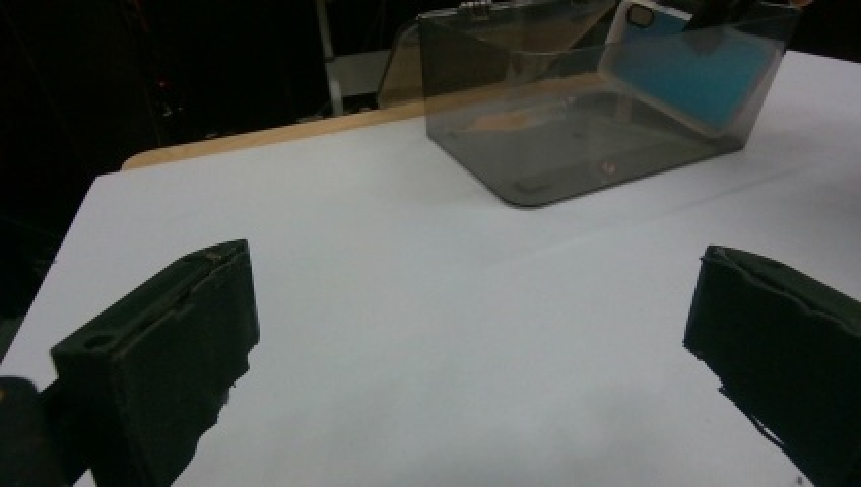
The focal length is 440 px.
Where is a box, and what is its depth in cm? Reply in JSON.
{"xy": [575, 106], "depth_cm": 26.2}
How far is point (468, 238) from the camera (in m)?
0.271
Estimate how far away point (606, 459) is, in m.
0.157
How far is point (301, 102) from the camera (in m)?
1.662
